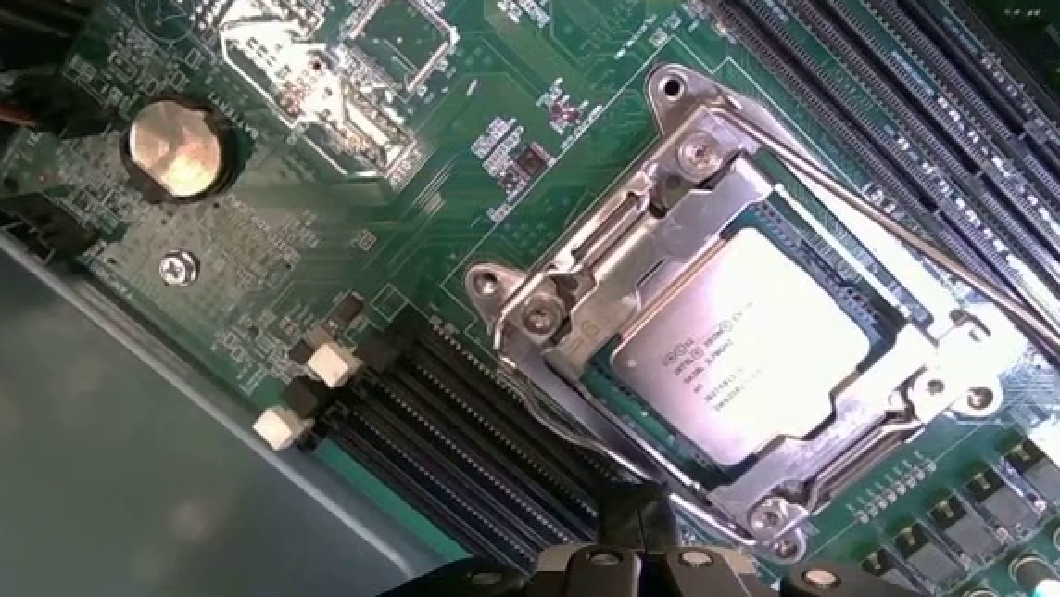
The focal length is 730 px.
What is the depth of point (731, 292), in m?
0.148
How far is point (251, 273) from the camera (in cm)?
16.3
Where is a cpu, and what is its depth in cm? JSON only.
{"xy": [764, 368], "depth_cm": 15.2}
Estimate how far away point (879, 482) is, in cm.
16.6
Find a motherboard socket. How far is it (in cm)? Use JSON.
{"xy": [736, 319], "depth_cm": 15.0}
